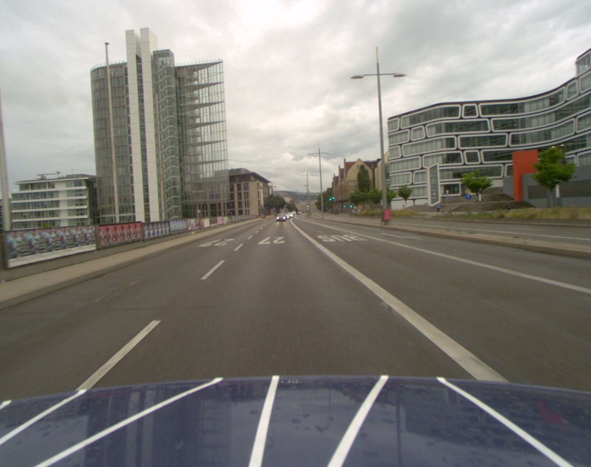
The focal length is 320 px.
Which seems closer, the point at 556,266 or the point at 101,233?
the point at 556,266

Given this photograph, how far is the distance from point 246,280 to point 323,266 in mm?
2419

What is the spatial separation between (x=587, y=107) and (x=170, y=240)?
7776cm

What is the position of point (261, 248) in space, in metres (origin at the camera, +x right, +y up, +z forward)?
(-1.64, -0.68, 14.89)

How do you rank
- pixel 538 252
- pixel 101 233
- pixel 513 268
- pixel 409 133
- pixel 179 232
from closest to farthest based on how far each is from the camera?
1. pixel 513 268
2. pixel 538 252
3. pixel 101 233
4. pixel 179 232
5. pixel 409 133

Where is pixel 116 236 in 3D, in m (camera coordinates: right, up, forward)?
(-7.21, -0.12, 12.50)

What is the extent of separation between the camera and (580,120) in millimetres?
63722

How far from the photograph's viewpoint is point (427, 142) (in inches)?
3049

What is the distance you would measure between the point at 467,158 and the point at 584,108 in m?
20.5

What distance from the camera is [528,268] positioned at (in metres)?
8.28

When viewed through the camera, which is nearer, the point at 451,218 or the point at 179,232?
the point at 179,232

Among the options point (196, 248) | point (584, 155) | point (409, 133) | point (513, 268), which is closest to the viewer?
point (513, 268)

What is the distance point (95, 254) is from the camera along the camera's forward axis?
11.0 metres

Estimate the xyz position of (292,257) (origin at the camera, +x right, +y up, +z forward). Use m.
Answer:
(-0.13, -0.81, 11.13)

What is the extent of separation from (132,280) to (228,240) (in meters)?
11.5

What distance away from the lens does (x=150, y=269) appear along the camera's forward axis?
991 centimetres

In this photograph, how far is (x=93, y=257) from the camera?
10.8 meters

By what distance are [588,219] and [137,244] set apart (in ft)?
89.8

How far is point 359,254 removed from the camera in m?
11.5

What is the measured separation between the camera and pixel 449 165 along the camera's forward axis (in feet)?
246

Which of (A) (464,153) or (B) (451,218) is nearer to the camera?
(B) (451,218)

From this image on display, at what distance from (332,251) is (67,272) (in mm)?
8825

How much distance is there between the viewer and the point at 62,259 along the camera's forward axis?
9205mm
